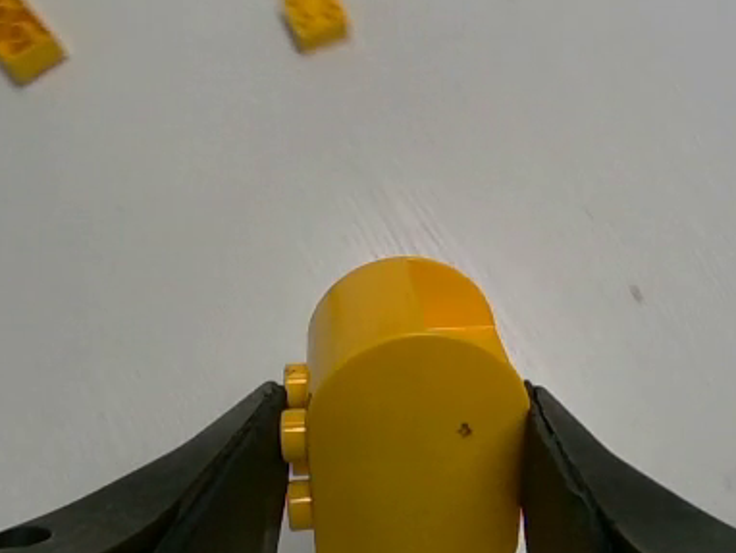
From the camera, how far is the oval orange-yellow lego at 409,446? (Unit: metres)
Roughly 0.127 metres.
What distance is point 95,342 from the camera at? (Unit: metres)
Roughly 0.416 metres.
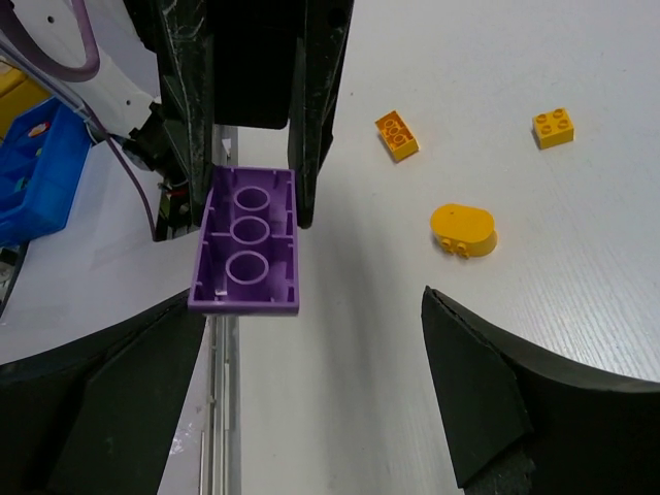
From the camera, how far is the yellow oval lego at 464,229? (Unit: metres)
Roughly 0.394 metres.
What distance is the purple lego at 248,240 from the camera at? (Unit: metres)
Roughly 0.146 metres.
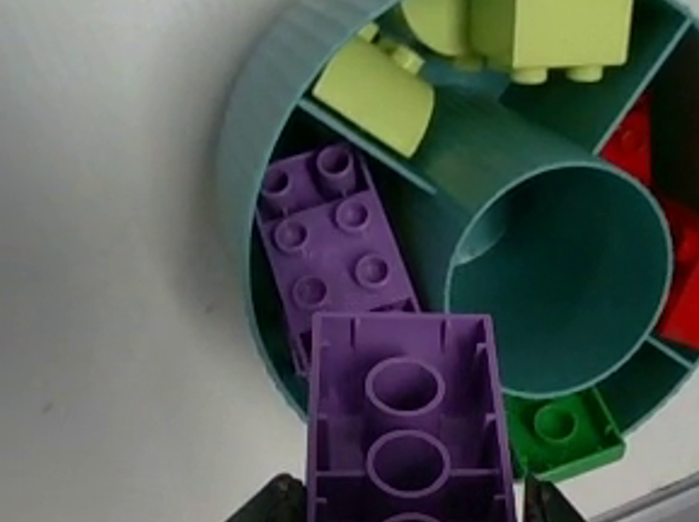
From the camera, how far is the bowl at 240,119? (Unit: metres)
Roughly 0.261 metres.
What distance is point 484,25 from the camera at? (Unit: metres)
Roughly 0.255 metres.
